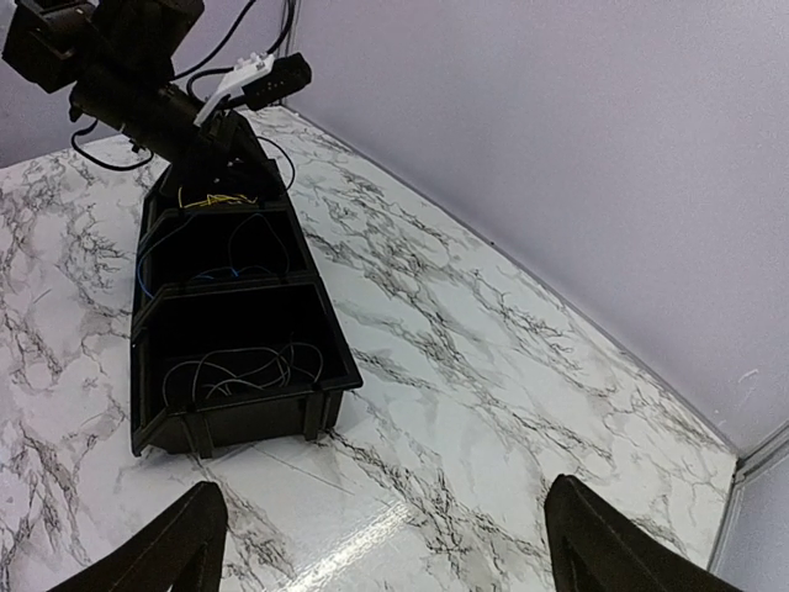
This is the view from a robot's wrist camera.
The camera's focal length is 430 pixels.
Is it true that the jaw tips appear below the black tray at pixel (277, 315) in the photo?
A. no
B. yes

B

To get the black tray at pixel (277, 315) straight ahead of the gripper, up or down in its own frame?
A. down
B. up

A

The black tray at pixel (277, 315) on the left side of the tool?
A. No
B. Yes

B

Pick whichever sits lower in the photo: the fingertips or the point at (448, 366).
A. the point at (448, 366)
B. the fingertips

B

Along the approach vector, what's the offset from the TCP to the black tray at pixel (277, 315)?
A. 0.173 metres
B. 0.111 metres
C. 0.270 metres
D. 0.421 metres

C

